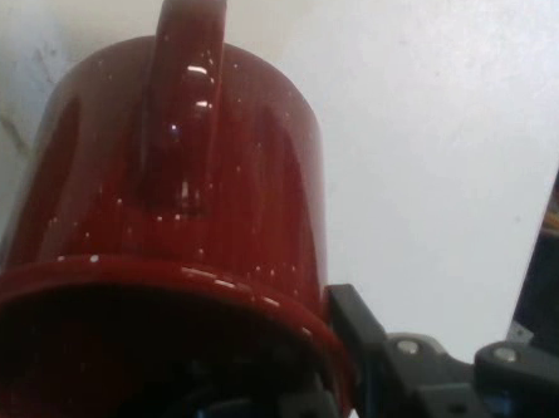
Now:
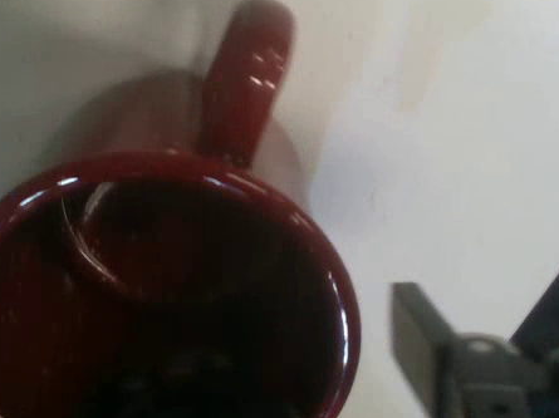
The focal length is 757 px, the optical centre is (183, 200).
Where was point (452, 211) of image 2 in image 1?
[414, 274]
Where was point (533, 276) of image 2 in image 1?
[496, 316]
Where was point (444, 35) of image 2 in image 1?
[366, 144]
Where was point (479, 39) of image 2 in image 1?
[393, 142]
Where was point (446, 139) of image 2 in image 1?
[392, 219]
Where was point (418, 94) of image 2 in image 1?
[361, 190]
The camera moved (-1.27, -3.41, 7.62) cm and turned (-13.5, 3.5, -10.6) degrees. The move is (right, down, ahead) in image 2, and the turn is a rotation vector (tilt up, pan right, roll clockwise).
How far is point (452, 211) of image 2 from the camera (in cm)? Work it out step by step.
Same point in image 1: (414, 274)
Lens distortion: small
With the camera's turn undone = (414, 274) rotated by (13.5, -3.5, 10.6) degrees = (363, 132)
Shift in x = 363 − 452 = -89 px
Pixels from centre = 363 − 183 = 180 px
Depth = (focal length × move right − pixels from centre × move ahead) ÷ shift = (757 × (-1.27) − 180 × 7.62) ÷ (-89) = (-961.39 − 1371.6) ÷ (-89) = -2332.99 ÷ (-89) = 26.2 cm
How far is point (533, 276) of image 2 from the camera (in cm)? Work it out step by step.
Same point in image 1: (496, 316)
Lens distortion: small
With the camera's turn undone = (496, 316) rotated by (13.5, -3.5, 10.6) degrees = (429, 186)
Shift in x = 429 − 533 = -104 px
Pixels from centre = 429 − 183 = 246 px
Depth = (focal length × move right − pixels from centre × move ahead) ÷ shift = (757 × (-1.27) − 246 × 7.62) ÷ (-104) = (-961.39 − 1874.52) ÷ (-104) = -2835.91 ÷ (-104) = 27.3 cm
